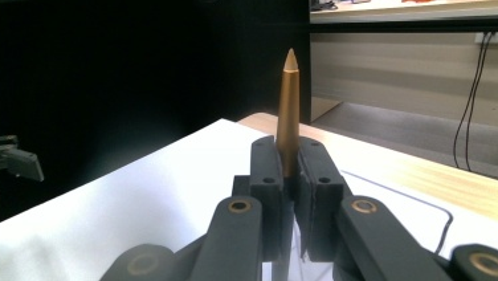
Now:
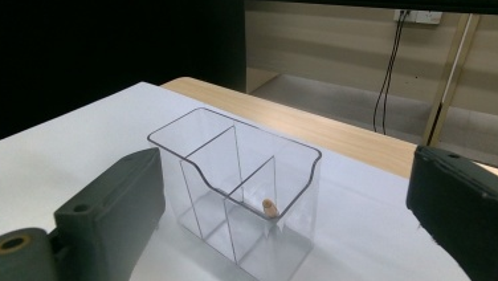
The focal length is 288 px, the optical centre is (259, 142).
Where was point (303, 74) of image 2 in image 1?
[370, 103]
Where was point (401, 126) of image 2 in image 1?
[488, 157]
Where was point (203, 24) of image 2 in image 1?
[269, 58]
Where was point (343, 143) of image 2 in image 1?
[441, 188]
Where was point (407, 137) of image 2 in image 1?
[497, 170]
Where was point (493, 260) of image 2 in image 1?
on the gripper
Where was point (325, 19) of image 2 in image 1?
[393, 46]
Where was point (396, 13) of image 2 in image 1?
[479, 35]
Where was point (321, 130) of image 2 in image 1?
[412, 171]
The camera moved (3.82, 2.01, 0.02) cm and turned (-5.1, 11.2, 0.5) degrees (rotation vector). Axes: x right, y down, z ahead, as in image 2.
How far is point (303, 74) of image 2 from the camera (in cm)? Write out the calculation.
In image 1: (370, 103)
Lens distortion: small
With the camera's turn undone = (370, 103) rotated by (5.1, -11.2, -0.5) degrees = (310, 79)
Shift in x = 310 − 303 = 7 px, too small to triangulate
Depth ≈ 160.2 cm
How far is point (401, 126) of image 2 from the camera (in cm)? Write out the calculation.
In image 1: (488, 157)
Lens distortion: small
With the camera's turn undone = (488, 157) rotated by (5.1, -11.2, -0.5) degrees = (408, 129)
Shift in x = 408 − 401 = 7 px, too small to triangulate
Depth ≈ 149.2 cm
